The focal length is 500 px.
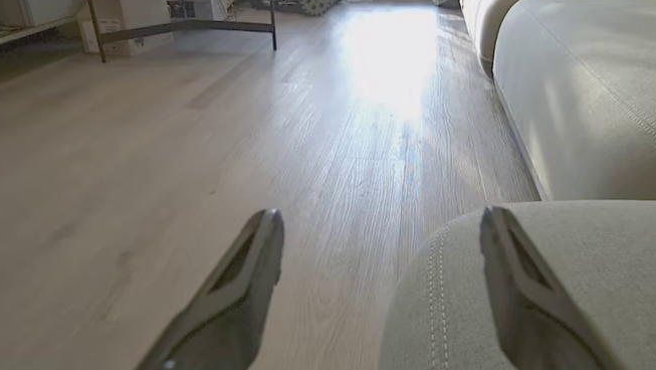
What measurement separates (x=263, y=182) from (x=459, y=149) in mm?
501

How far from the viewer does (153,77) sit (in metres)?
1.892

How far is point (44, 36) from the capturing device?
2429mm

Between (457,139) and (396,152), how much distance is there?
18.3 centimetres

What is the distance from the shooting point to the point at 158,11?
222.1 cm

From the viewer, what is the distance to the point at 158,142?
1.375 m

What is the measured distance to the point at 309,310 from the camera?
79.1 cm

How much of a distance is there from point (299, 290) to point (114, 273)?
0.321 m

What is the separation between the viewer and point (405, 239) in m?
0.932

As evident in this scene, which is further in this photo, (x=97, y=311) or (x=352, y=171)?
(x=352, y=171)

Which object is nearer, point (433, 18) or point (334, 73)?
point (334, 73)

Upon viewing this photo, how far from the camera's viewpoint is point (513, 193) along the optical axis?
3.442ft

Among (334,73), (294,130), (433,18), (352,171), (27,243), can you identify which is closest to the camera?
(27,243)

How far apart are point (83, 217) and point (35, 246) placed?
0.106 metres

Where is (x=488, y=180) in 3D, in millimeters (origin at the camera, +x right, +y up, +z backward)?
(364, 10, -1108)

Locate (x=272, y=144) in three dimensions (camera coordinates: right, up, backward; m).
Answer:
(-0.143, 0.109, -1.334)

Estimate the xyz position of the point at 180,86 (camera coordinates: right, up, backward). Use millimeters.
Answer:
(-515, 347, -1792)

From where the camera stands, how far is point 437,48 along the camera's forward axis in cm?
215.2

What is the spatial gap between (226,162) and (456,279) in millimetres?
988

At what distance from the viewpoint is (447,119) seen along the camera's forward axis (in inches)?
56.58

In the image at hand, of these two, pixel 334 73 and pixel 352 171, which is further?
pixel 334 73

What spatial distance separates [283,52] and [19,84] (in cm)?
98.5

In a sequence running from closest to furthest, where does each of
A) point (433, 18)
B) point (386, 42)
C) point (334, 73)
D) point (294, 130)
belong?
point (294, 130) → point (334, 73) → point (386, 42) → point (433, 18)
